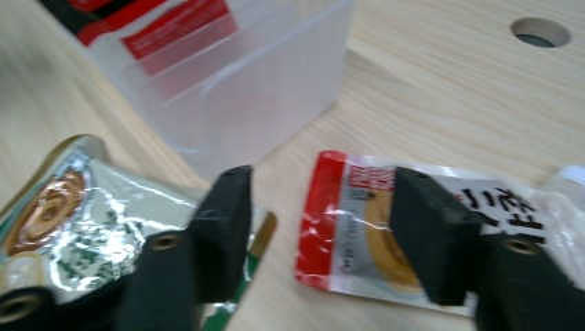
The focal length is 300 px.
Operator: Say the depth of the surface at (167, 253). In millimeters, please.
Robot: The surface at (167, 253) sits about 62 mm away.
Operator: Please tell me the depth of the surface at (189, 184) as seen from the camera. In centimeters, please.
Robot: Maybe 21.1 cm.
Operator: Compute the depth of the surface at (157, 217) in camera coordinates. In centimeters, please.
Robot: I'd say 18.7 cm.
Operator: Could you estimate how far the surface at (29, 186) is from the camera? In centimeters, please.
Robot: Estimated at 20.6 cm.
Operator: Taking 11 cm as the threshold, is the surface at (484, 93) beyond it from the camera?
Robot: Yes
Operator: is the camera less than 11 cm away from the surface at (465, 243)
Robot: Yes
